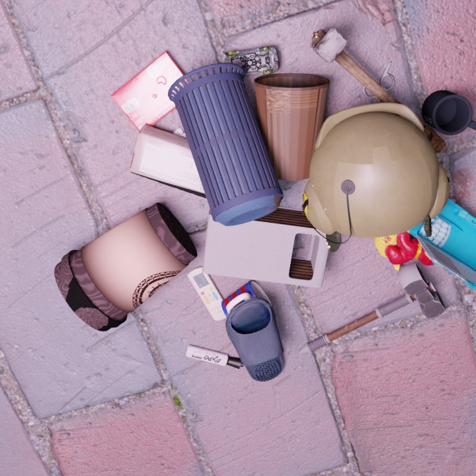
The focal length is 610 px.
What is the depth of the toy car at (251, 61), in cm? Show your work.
Edge pixels: (225, 60), (278, 53)
True size parallel to the image plane ≈ 9.6 cm
Apparent size = sqrt((278 - 225)^2 + (60 - 53)^2) = 53 px
Distance = focal length * true size / apparent size = 610 * 9.6 / 53 = 110.5 cm
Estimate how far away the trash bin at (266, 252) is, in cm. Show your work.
Edge pixels: (206, 237), (329, 251)
True size parallel to the image plane ≈ 23.8 cm
Apparent size = sqrt((329 - 206)^2 + (251 - 237)^2) = 124 px
Distance = focal length * true size / apparent size = 610 * 23.8 / 124 = 117.1 cm
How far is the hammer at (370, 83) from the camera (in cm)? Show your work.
Edge pixels: (313, 33), (441, 151)
True size parallel to the image plane ≈ 31.0 cm
Apparent size = sqrt((441 - 313)^2 + (151 - 33)^2) = 174 px
Distance = focal length * true size / apparent size = 610 * 31.0 / 174 = 108.7 cm
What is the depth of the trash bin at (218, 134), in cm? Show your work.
Edge pixels: (201, 67), (250, 221)
True size parallel to the image plane ≈ 27.9 cm
Apparent size = sqrt((250 - 201)^2 + (221 - 67)^2) = 162 px
Distance = focal length * true size / apparent size = 610 * 27.9 / 162 = 105.1 cm
